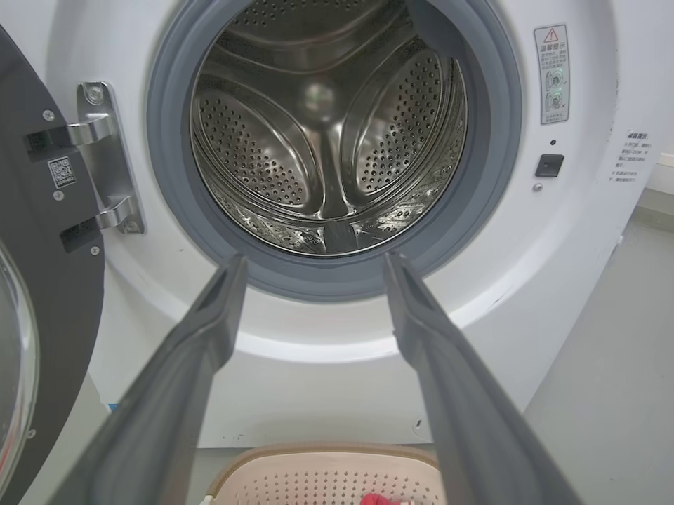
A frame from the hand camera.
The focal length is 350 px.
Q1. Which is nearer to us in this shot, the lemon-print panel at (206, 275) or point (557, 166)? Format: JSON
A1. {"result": null}

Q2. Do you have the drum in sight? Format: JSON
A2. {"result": true}

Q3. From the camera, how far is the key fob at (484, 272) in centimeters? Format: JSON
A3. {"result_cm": null}

